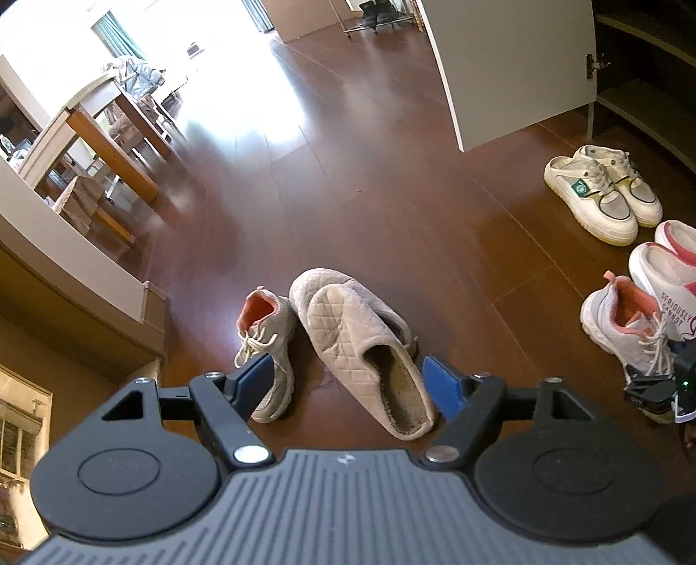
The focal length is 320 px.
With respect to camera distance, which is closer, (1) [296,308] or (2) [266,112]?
(1) [296,308]

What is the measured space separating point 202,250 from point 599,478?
1036 millimetres

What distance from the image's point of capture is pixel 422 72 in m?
1.071

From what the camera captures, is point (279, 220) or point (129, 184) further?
point (129, 184)

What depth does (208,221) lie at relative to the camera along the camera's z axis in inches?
40.05

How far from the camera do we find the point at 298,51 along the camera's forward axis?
6.864 feet

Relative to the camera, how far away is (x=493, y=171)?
66.0cm

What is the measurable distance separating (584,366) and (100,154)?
191.7cm

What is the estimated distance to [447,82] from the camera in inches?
17.12

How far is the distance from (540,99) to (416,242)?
1.323 feet

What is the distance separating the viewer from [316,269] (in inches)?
25.25

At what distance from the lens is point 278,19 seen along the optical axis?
7.741 feet

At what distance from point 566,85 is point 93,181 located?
1.641 m

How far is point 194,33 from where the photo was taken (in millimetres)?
3242

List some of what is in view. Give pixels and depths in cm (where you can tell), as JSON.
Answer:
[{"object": "matching coral-collared sneaker", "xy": [268, 348]}, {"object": "white door", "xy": [513, 65], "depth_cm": 42.2}]

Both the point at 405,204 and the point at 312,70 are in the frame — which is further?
the point at 312,70

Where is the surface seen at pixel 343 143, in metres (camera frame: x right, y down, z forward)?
(-0.021, -0.449, 0.948)

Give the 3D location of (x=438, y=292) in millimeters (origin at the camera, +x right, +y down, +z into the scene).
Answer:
(154, 8, 561)
